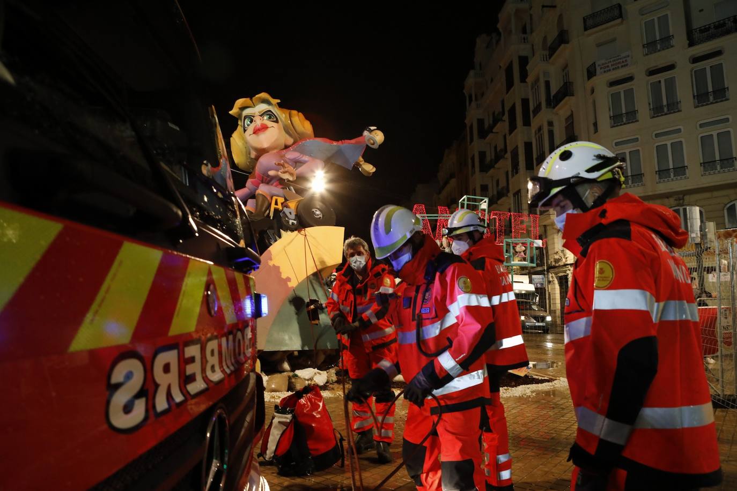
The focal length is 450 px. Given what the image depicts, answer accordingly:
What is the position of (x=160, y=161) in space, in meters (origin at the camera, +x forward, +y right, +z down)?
(1.48, -0.68, -0.27)

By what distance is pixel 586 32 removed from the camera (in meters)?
24.8

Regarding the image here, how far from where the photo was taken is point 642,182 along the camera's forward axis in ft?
72.2

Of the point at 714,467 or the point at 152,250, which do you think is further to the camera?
the point at 714,467

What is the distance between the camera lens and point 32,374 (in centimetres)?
74

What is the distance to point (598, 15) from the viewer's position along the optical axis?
24.5 metres

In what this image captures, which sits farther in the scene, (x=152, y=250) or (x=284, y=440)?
(x=284, y=440)

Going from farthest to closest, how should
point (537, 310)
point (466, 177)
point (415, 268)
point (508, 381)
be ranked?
1. point (466, 177)
2. point (537, 310)
3. point (508, 381)
4. point (415, 268)

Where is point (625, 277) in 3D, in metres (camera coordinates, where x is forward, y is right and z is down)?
(1.65, 0.93, 0.12)

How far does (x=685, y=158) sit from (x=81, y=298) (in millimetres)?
25731

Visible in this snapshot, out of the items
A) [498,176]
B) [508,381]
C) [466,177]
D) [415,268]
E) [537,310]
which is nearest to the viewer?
[415,268]

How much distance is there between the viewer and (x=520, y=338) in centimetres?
402

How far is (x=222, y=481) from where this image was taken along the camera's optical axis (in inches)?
65.1

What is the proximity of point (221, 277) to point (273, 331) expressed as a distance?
676 centimetres

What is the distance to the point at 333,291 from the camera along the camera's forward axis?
5828 millimetres

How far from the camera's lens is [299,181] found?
9.34 meters

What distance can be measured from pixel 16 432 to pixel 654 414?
186 cm

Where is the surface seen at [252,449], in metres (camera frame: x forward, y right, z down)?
(2.15, -0.55, 0.97)

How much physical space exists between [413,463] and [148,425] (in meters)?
2.25

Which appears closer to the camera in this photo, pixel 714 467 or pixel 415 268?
pixel 714 467

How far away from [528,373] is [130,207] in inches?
342

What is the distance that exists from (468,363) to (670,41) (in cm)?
2634

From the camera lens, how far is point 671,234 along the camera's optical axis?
72.4 inches
